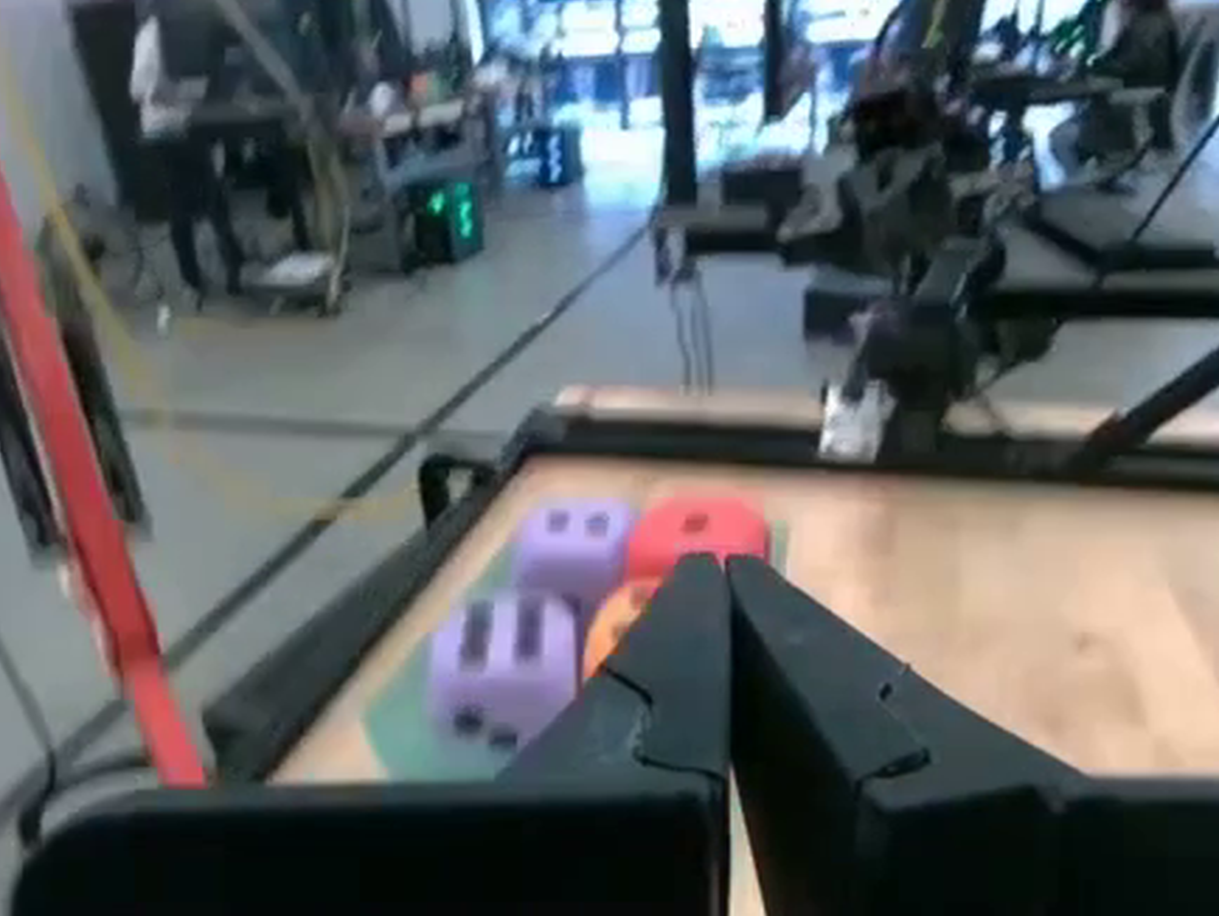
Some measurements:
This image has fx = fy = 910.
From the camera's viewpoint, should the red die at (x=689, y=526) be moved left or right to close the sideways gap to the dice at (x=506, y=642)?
Left
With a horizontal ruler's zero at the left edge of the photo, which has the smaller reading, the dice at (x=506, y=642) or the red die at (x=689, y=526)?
The dice
